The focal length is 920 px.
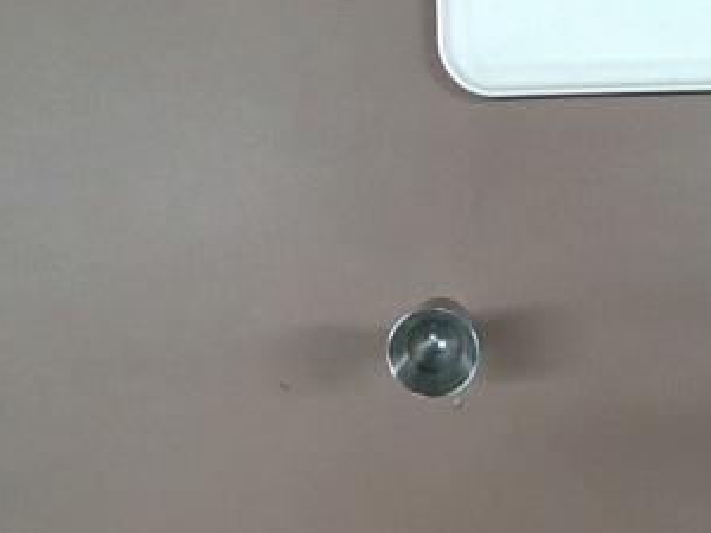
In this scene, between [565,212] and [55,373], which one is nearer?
[565,212]

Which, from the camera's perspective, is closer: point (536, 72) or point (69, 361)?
point (536, 72)

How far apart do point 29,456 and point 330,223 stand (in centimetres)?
25.2

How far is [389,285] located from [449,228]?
0.171 ft

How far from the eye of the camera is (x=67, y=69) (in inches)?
23.70

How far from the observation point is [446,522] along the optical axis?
0.592 m

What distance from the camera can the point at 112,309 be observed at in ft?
1.994

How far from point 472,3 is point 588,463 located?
0.984 ft

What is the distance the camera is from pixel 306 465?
0.600 metres

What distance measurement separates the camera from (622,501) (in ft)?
1.900

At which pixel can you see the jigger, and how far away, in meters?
(432, 347), 0.552 meters

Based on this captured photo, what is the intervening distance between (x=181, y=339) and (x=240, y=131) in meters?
0.139

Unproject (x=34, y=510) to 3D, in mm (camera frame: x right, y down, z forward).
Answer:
(-212, 163, 621)

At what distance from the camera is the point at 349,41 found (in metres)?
0.583

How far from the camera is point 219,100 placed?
59.3cm

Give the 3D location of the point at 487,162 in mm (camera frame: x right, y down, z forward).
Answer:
(83, -65, 578)

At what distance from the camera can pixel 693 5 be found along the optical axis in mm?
557

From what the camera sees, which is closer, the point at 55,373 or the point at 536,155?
the point at 536,155
